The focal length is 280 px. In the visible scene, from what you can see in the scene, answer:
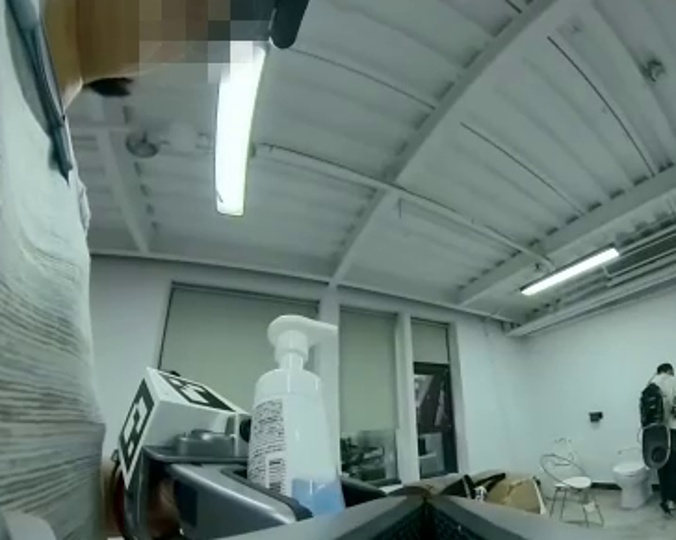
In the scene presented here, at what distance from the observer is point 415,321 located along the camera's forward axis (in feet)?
12.014

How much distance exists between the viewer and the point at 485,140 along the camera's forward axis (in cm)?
173.3

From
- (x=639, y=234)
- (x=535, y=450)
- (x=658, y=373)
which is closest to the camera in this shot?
(x=658, y=373)

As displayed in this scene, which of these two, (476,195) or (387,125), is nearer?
(387,125)

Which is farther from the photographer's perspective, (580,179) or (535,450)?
(535,450)

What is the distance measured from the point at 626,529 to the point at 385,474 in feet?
8.497

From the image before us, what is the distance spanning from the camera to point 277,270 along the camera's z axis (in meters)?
3.000

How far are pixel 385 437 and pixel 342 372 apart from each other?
3.003 ft

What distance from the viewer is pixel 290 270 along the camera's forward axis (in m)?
3.030

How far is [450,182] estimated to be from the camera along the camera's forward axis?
2.109m

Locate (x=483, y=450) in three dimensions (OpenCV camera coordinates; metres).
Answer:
(1.796, 2.290, 2.724)

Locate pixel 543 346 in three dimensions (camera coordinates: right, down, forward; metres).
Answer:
(3.162, 1.048, 3.445)

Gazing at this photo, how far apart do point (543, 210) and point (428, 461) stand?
3171mm

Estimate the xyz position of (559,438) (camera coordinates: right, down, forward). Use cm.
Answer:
(289.9, 215.8, 243.3)

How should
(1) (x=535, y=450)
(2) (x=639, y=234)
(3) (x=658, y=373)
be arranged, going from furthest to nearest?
1. (1) (x=535, y=450)
2. (2) (x=639, y=234)
3. (3) (x=658, y=373)

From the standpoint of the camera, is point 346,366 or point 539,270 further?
point 346,366

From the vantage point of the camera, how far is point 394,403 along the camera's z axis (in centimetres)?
295.8

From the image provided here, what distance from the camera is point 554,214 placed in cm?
209.7

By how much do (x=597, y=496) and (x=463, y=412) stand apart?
2099mm

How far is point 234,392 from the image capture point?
2.633 metres

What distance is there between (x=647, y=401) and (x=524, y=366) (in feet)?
7.366

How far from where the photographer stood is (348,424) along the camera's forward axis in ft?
8.895

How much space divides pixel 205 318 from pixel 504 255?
3.231m
